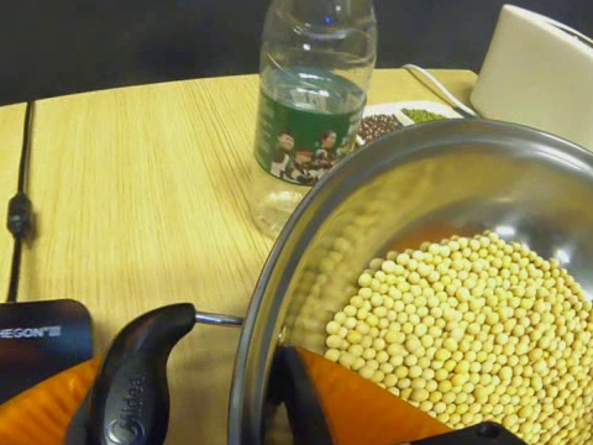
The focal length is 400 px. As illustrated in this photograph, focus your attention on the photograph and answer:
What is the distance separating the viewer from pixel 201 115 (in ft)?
1.303

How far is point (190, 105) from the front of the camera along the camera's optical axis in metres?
0.409

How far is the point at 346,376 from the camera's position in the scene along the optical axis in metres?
0.124

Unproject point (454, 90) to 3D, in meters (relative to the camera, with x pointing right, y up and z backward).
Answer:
(0.235, 0.198, -0.497)

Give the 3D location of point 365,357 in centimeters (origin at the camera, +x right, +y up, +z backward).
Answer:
(3.7, -7.5, -18.2)

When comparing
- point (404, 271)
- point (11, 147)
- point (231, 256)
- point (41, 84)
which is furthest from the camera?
point (41, 84)

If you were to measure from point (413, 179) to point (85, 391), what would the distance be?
17.1 cm

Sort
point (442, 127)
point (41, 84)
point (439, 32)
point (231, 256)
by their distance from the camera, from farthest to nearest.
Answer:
point (439, 32)
point (41, 84)
point (231, 256)
point (442, 127)

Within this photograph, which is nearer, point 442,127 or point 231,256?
point 442,127

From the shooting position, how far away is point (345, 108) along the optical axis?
0.693 feet

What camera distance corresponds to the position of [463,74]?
55.6 centimetres

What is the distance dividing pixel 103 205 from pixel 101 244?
0.045m

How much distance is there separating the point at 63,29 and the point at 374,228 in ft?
1.409

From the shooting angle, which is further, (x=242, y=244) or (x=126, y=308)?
(x=242, y=244)

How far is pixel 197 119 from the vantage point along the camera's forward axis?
1.287 ft

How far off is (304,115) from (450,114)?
280 mm

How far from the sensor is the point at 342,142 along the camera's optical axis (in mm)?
228

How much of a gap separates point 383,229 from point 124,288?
0.558 feet

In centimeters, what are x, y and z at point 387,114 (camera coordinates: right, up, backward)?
(10.0, 12.4, -39.3)

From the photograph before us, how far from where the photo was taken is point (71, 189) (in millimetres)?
293

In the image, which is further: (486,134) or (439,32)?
(439,32)

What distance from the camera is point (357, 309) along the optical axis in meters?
0.197

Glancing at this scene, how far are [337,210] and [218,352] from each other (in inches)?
5.17
